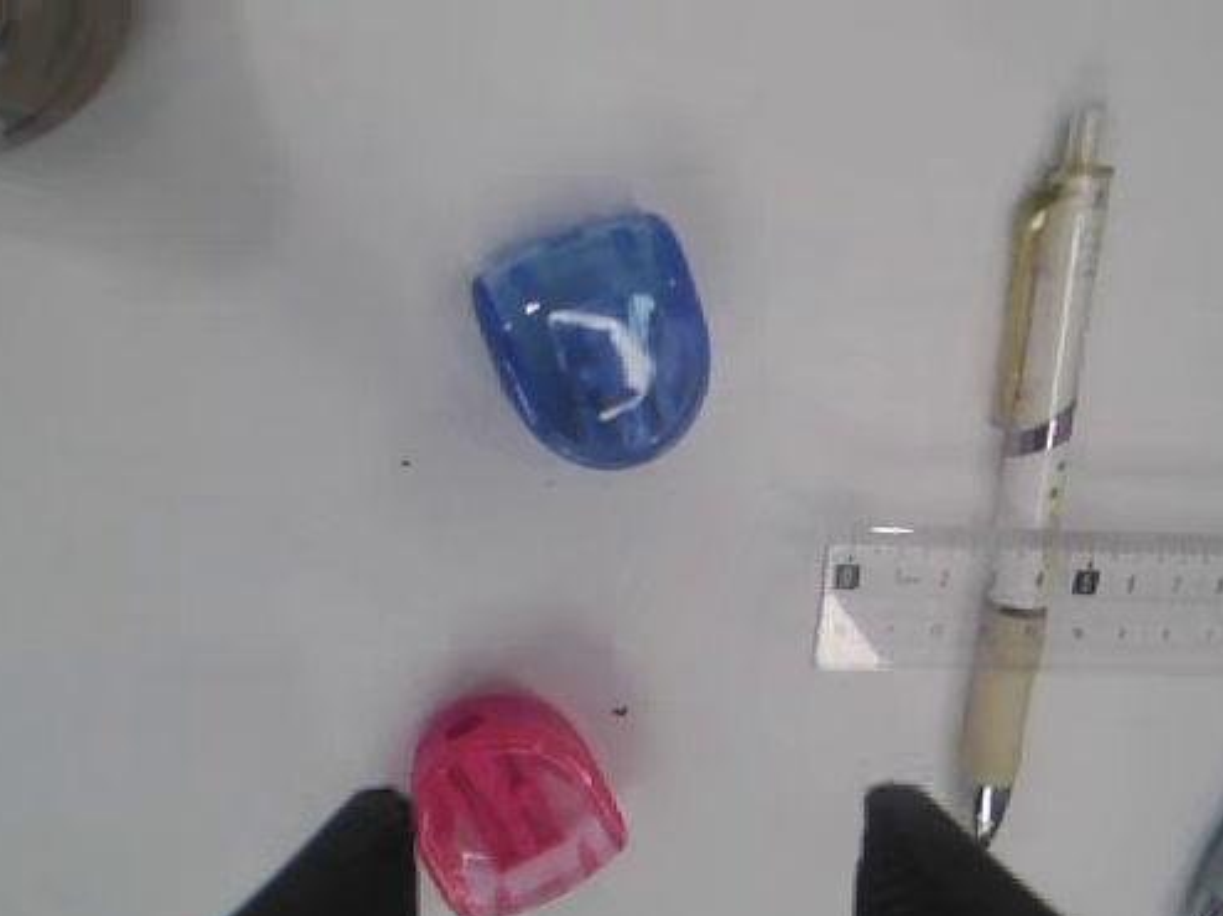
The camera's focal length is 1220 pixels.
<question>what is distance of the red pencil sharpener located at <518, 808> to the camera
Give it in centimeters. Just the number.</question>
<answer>22.6</answer>
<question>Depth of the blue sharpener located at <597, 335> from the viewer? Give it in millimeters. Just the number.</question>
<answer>202</answer>
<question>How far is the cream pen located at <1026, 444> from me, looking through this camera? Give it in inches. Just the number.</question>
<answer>9.2</answer>
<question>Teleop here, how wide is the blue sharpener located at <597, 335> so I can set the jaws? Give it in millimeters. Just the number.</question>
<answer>36</answer>
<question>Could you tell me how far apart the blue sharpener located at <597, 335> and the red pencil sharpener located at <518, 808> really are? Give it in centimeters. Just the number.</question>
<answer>8.8</answer>
